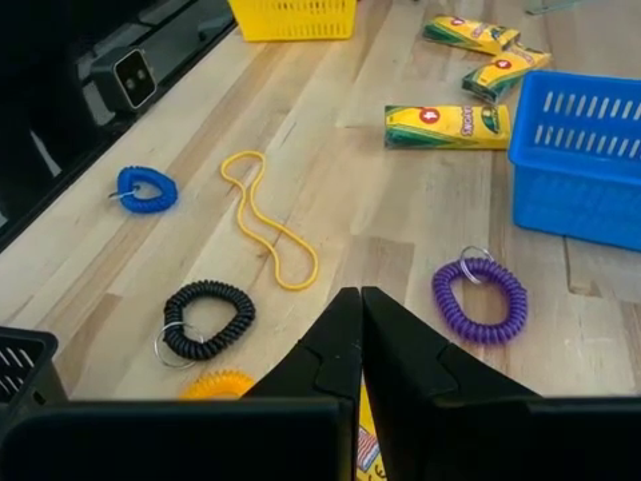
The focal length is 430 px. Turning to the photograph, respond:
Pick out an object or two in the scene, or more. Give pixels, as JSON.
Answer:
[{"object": "purple ring", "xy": [480, 299]}]

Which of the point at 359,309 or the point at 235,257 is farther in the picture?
the point at 235,257

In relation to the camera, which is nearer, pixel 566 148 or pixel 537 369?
pixel 537 369

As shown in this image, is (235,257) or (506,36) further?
(506,36)

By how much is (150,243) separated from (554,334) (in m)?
0.260

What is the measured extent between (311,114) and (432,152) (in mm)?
120

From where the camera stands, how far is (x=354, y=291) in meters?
0.103

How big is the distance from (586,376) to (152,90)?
42.3 centimetres

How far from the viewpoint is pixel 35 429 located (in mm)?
33

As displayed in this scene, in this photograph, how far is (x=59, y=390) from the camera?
21.2 centimetres

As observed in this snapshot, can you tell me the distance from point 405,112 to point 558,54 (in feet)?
0.729

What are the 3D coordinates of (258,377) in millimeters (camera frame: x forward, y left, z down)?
(229, 33, 72)

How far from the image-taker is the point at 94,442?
0.109 ft

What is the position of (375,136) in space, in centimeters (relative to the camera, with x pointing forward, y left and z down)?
(36.5, -4.7, -8.8)

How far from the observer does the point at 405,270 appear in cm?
26.8

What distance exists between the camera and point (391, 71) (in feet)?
1.438

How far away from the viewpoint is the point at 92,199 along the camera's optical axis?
343mm

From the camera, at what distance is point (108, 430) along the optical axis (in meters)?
0.033
